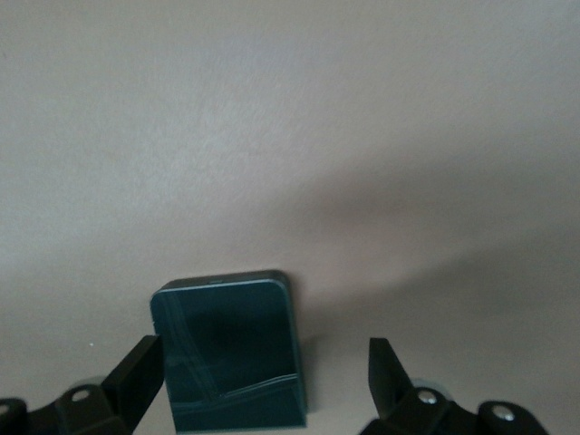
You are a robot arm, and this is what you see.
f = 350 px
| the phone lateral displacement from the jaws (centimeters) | 2.2 left |
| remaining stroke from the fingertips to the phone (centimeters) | 1.3 |
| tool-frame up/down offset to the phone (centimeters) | 0.3 up |
